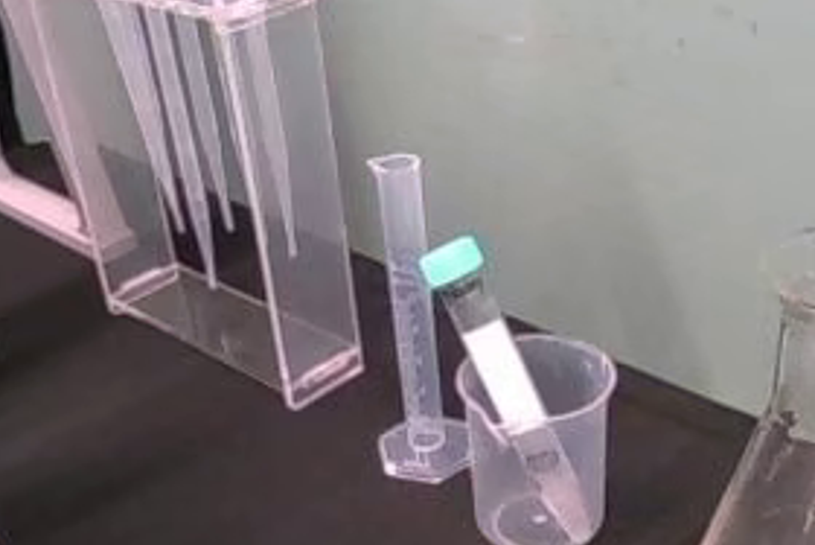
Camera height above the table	0.301 metres
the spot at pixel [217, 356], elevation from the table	0.000 metres
